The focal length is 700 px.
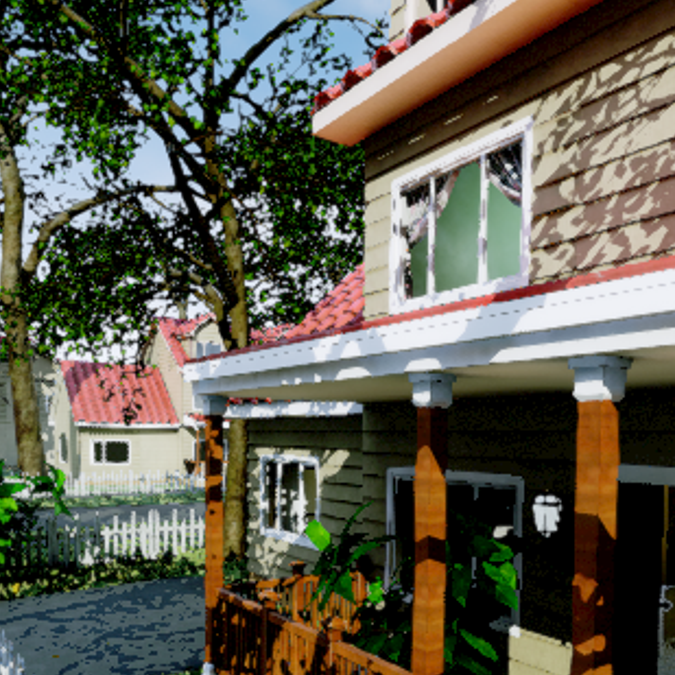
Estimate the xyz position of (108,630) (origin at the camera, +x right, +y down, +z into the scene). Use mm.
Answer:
(-3238, 4193, 9747)

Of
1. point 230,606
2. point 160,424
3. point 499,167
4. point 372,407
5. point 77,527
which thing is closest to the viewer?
point 230,606

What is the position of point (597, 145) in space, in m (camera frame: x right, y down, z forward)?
(2.00, -1.41, 5.51)

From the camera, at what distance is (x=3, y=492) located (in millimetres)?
12318

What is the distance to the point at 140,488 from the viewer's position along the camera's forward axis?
3430 cm

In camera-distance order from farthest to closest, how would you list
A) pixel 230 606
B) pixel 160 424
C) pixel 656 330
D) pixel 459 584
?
pixel 160 424, pixel 230 606, pixel 459 584, pixel 656 330

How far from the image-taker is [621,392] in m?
3.03

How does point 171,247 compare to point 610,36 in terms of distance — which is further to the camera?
point 171,247

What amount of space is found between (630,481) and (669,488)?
275 inches

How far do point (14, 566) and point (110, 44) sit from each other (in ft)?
31.1

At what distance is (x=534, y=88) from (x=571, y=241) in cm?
139

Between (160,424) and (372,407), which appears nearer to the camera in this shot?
(372,407)

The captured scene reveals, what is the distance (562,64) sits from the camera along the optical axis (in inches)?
233

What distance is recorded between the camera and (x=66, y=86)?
38.6ft

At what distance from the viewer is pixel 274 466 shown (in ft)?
39.6

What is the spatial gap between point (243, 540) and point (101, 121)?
8262mm

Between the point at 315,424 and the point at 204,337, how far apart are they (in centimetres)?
3082

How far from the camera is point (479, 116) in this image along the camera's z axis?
6.71 meters

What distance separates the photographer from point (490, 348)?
345 centimetres

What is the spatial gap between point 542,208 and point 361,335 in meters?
2.43

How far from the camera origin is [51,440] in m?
53.3

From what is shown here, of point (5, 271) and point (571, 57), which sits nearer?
point (571, 57)

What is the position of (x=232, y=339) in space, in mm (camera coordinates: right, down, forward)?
(-2139, 195, 15508)
